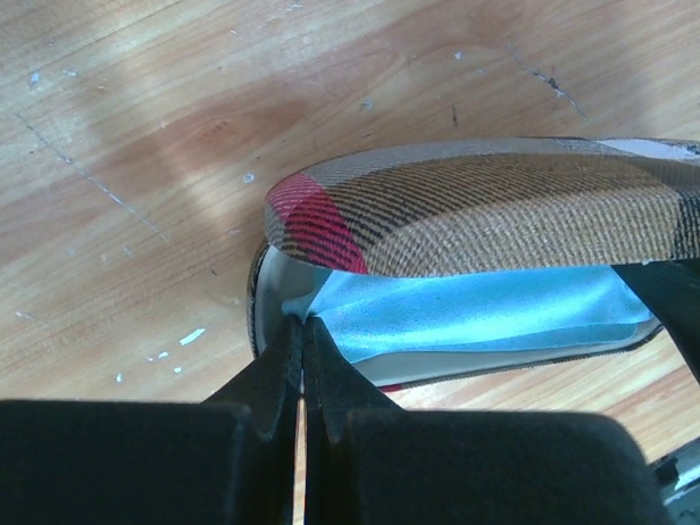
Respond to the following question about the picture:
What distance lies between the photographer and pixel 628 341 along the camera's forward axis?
0.19 m

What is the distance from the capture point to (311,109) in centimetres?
13.4

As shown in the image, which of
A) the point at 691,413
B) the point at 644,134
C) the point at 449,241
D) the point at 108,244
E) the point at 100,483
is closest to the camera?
the point at 100,483

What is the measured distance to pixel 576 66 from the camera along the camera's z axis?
158mm

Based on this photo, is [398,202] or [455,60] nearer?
[398,202]

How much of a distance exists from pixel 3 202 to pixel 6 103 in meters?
0.03

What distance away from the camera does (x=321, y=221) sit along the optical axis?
0.09 meters

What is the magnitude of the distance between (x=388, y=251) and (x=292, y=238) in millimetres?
20

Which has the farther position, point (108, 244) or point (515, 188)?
point (108, 244)

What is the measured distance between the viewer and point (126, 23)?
10.9 cm

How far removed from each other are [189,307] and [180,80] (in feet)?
0.22

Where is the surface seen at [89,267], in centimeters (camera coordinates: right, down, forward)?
(-7.3, 0.1, 13.0)

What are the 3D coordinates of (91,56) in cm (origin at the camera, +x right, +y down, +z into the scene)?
(-6.1, -4.8, 10.9)

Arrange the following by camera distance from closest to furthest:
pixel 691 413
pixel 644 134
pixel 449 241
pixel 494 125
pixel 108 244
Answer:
pixel 449 241 < pixel 108 244 < pixel 494 125 < pixel 644 134 < pixel 691 413

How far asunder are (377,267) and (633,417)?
23.9 cm

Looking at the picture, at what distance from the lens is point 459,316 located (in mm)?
167

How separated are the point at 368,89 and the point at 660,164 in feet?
0.24

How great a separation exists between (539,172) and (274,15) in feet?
0.24

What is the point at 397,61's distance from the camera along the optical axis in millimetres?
137

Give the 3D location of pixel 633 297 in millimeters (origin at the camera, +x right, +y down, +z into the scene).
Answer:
(101, 12, 184)

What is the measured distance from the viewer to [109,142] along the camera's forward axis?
0.12 metres

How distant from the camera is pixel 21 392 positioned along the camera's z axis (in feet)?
0.46

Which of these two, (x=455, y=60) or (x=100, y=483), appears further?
(x=455, y=60)
